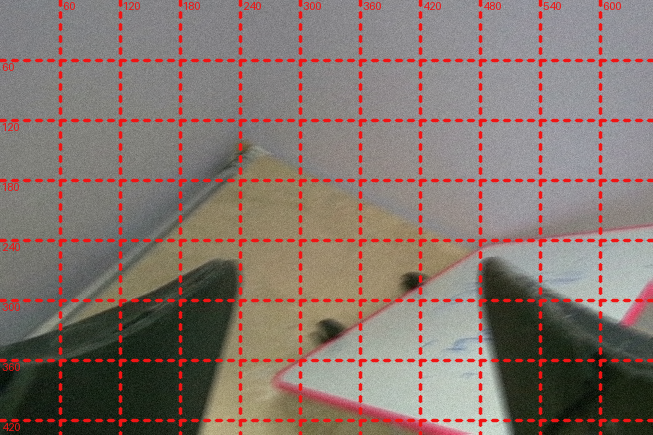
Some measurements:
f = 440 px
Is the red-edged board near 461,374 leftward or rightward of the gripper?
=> right
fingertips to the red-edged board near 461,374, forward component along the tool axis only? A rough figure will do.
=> Approx. 4 centimetres.
